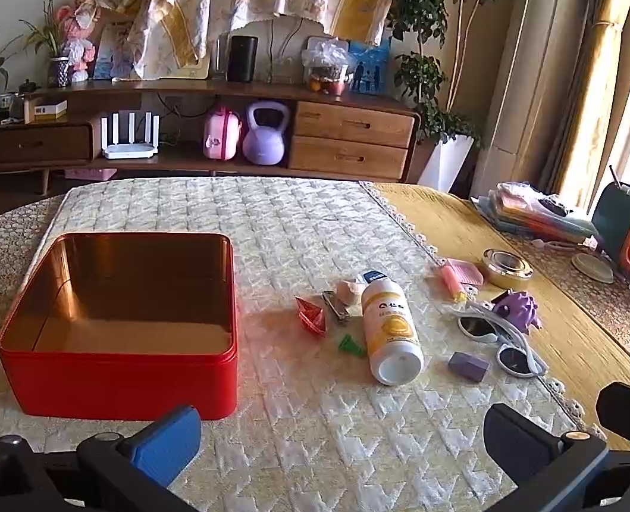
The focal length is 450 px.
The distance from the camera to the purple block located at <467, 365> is 38 cm.
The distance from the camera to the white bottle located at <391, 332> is 36 cm.
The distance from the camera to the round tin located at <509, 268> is 55 cm.
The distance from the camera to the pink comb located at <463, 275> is 56 cm.
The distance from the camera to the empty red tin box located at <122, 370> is 27 cm.
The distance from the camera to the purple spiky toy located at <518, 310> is 43 cm.
